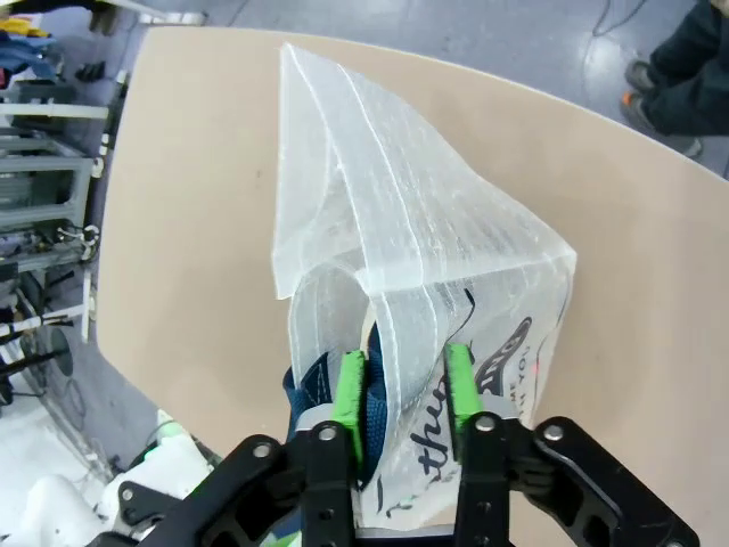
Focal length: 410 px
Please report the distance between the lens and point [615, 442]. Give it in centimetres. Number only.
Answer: 35.9
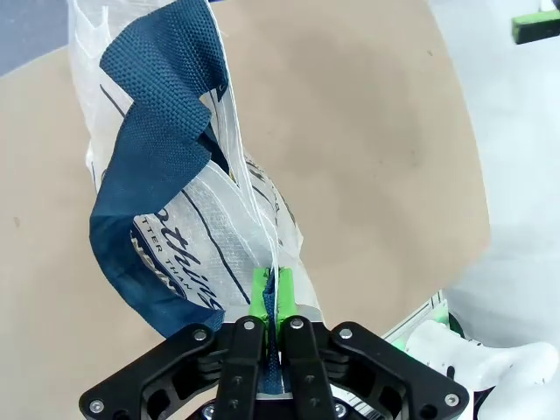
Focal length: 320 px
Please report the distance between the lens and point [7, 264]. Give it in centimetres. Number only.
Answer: 28.6
